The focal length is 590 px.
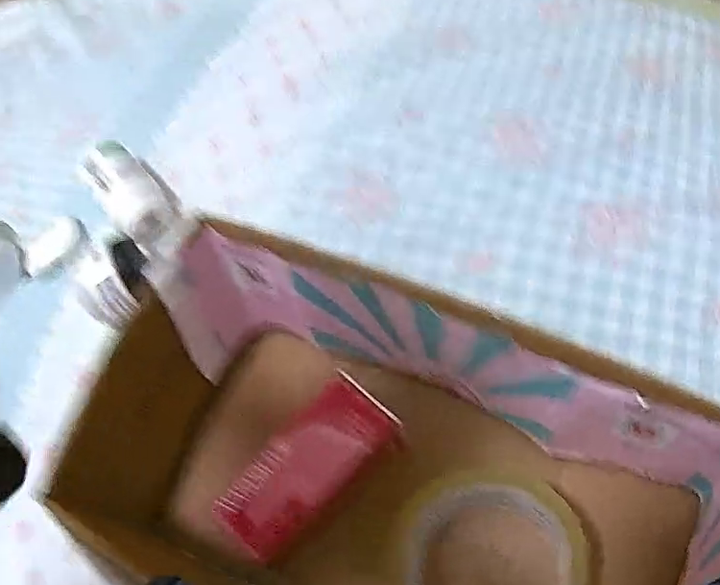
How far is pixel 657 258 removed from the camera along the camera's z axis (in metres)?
0.347

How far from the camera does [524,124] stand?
1.380ft

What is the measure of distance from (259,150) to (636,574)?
0.393 meters

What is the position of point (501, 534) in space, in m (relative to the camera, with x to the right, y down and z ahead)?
(0.071, 0.122, 0.277)

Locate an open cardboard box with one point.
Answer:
(127, 528)

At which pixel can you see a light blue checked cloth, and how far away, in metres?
[444,77], 0.461 metres

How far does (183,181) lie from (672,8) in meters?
0.481

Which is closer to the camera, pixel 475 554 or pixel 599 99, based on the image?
pixel 475 554

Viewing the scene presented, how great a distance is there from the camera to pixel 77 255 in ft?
1.481

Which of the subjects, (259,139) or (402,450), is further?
(259,139)

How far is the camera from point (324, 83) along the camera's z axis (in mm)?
483

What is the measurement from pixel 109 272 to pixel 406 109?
0.247 meters

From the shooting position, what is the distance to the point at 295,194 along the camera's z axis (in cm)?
42.4

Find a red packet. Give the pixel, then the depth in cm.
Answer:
(304, 482), 27.7 cm

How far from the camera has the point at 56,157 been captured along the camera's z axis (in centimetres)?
52.0

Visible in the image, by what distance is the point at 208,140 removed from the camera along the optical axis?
47.6 centimetres

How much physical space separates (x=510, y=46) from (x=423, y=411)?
1.089ft

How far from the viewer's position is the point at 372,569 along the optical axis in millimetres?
280

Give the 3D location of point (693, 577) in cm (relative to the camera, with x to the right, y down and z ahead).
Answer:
(15.5, 13.0, 22.1)

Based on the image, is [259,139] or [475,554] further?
[259,139]
